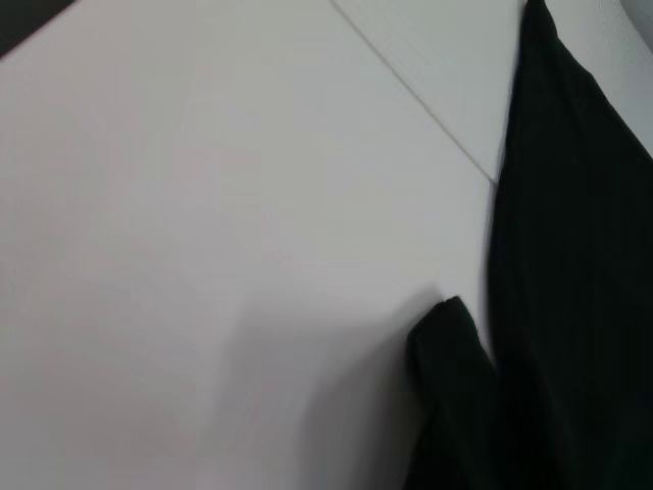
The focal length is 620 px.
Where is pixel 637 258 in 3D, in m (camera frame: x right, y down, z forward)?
(0.257, 0.008, 0.508)

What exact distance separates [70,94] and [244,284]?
3.45 inches

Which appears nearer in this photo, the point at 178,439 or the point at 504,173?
the point at 178,439

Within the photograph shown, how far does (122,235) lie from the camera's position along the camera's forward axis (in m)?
0.20

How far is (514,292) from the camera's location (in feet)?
1.17

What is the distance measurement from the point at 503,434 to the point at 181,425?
0.17m

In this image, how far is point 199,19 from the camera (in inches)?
10.56

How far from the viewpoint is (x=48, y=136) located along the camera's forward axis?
19.9 cm

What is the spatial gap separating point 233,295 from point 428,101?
0.21 m

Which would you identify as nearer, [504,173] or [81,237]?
[81,237]

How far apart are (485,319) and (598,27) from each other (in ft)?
1.71

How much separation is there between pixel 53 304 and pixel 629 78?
0.71 meters

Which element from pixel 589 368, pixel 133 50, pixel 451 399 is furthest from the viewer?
pixel 589 368

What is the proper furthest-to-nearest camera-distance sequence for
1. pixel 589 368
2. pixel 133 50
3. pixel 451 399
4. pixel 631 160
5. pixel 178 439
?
pixel 631 160 → pixel 589 368 → pixel 451 399 → pixel 133 50 → pixel 178 439

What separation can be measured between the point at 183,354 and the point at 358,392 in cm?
8.0

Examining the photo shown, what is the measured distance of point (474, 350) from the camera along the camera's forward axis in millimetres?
311

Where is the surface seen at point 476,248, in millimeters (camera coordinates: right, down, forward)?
(90, 0, 356)

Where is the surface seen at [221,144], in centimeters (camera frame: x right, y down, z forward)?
(-3.9, -4.2, 24.9)

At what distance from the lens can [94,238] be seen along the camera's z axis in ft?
0.64

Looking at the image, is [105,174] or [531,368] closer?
[105,174]

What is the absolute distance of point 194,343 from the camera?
0.677 feet

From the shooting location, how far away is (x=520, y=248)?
0.38m

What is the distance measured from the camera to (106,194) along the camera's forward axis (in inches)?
8.07
